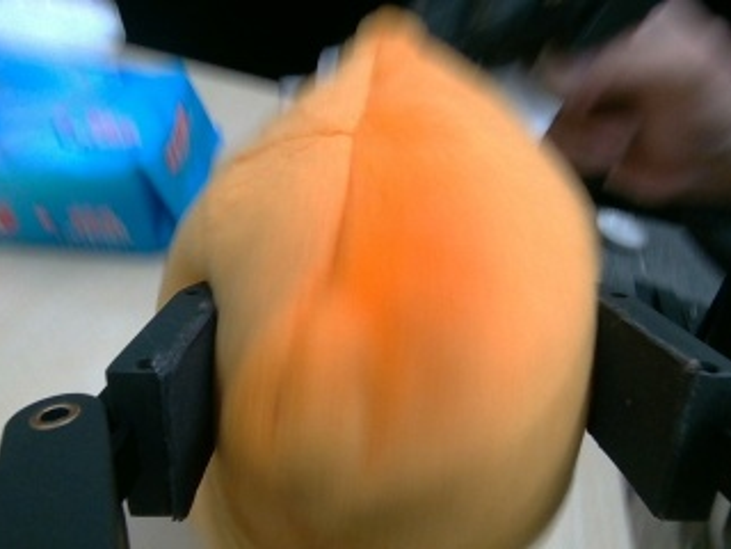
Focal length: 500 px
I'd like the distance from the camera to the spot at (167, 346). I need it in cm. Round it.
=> 7cm
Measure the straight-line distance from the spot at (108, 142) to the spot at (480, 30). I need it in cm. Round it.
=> 18cm
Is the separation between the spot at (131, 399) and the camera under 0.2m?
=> yes
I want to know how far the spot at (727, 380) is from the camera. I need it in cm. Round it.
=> 7cm
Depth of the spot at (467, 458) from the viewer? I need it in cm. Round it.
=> 7cm
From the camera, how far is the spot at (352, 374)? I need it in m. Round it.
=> 0.07m
